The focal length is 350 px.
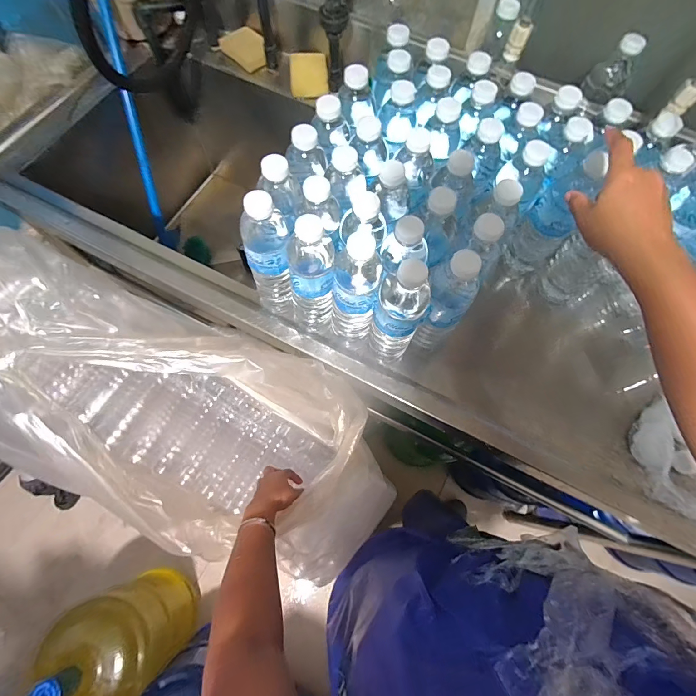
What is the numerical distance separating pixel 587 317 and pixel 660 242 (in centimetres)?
32.7

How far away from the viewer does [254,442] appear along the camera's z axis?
0.798m

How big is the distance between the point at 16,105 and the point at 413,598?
1094mm

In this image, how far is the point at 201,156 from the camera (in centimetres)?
103.0

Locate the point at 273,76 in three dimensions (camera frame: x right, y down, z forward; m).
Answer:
(-0.164, -0.599, 0.782)

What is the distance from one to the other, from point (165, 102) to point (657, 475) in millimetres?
1200

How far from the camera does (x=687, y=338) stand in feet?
1.017

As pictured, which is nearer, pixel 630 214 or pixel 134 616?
pixel 630 214

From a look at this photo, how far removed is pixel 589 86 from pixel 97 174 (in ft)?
3.133

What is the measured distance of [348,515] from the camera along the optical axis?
2.005 ft

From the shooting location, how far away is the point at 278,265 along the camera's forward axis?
46.0 centimetres

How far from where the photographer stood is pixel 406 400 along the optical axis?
0.529 metres

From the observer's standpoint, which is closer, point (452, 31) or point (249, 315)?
point (249, 315)

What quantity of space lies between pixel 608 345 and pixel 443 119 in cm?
45.2

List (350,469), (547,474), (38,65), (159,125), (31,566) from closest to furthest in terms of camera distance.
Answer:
(547,474) < (350,469) < (38,65) < (159,125) < (31,566)

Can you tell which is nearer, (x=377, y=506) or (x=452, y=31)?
(x=377, y=506)

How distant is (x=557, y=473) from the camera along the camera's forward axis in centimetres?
49.7

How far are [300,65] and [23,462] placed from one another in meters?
0.843

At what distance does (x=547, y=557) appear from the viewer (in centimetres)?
34.4

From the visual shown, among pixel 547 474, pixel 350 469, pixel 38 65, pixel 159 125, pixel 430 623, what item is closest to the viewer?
pixel 430 623

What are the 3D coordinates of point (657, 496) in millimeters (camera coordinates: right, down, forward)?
(423, 202, 482)

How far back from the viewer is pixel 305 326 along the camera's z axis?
567mm

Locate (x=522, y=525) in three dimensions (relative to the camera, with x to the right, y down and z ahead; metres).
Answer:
(0.568, 0.579, 1.153)
